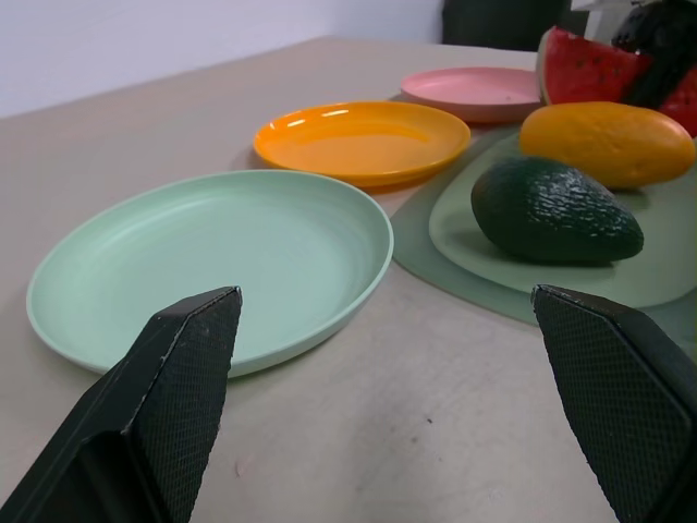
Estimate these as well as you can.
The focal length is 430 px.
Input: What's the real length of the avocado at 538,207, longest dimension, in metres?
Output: 0.078
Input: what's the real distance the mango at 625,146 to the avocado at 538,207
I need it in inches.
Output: 4.2
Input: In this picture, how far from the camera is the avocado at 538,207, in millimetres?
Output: 217
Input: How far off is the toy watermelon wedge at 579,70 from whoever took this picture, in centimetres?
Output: 34.8
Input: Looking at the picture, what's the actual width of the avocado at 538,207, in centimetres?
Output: 5.4
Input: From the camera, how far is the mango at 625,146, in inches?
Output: 10.6
